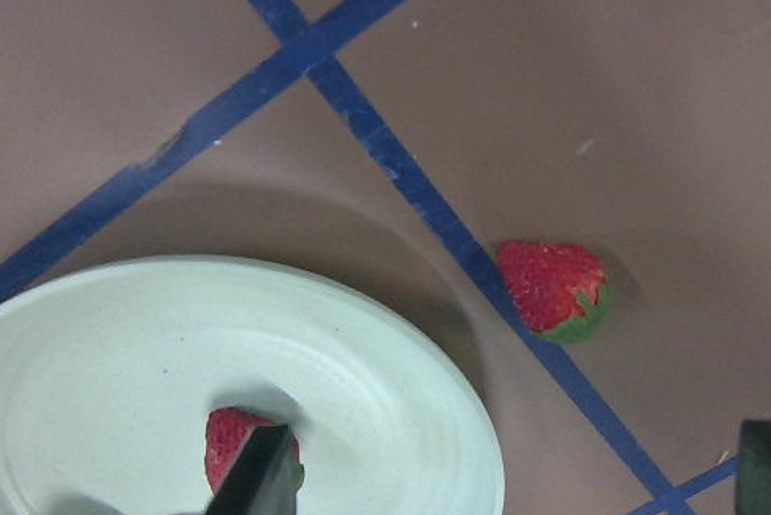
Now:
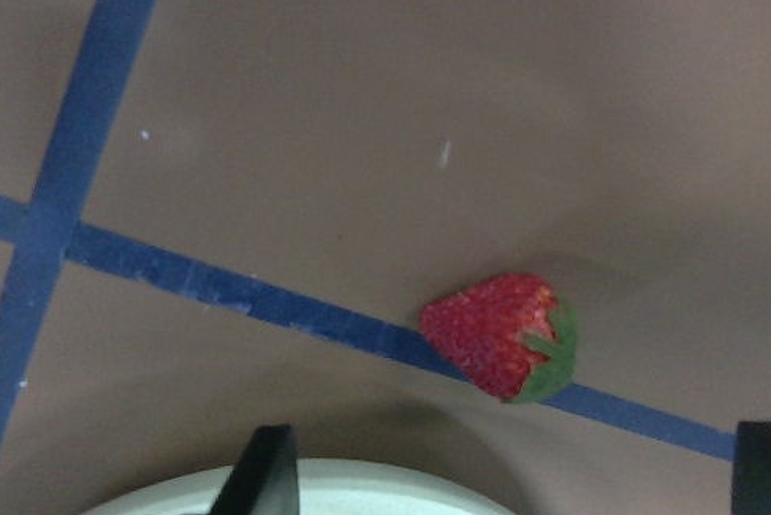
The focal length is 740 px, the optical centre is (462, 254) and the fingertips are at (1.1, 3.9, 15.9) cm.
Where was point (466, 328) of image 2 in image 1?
[537, 268]
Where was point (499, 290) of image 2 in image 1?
[574, 255]
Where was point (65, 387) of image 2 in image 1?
[242, 161]
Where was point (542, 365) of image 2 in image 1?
[577, 317]
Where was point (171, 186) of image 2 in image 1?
[406, 67]
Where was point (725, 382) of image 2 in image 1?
[661, 410]
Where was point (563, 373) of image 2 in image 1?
[587, 330]
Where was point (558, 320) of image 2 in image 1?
[602, 294]
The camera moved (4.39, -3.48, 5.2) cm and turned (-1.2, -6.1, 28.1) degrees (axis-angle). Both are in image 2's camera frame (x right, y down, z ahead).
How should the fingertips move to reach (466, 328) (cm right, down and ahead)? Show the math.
In image 1: (537, 268)
Lens distortion: small
Without the rotation = (537, 268) rotated by (1.2, 6.1, -28.1) degrees = (609, 196)
Shift in x = 609 - 466 = 143 px
Pixels from centre = 609 - 462 = 147 px
Depth = (focal length * move right - pixels from centre * move ahead) / shift = (740 * 4.39 - 147 * 5.2) / 143 = (3248.6 - 764.4) / 143 = 2484.2 / 143 = 17.4 cm
Right of the camera = (x - centre x) * depth / focal length = (466 - 462) * 17.4 / 740 = 0.1 cm
Down from the camera = (y - centre y) * depth / focal length = (328 - 254) * 17.4 / 740 = 1.7 cm
Offset = (right, down, depth) - fingertips = (0.1, 1.7, 17.4) - (1.1, 3.9, 15.9) = (-1.0, -2.2, 1.5) cm
Between the fingers? no
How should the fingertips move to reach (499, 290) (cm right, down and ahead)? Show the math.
In image 1: (574, 255)
Lens distortion: small
Without the rotation = (574, 255) rotated by (1.2, 6.1, -28.1) degrees = (636, 167)
Shift in x = 636 - 499 = 137 px
Pixels from centre = 636 - 462 = 174 px
Depth = (focal length * move right - pixels from centre * move ahead) / shift = (740 * 4.39 - 174 * 5.2) / 137 = (3248.6 - 904.8) / 137 = 2343.8 / 137 = 17.1 cm
Right of the camera = (x - centre x) * depth / focal length = (499 - 462) * 17.1 / 740 = 0.9 cm
Down from the camera = (y - centre y) * depth / focal length = (290 - 254) * 17.1 / 740 = 0.8 cm
Offset = (right, down, depth) - fingertips = (0.9, 0.8, 17.1) - (1.1, 3.9, 15.9) = (-0.2, -3.1, 1.2) cm
Between the fingers? no
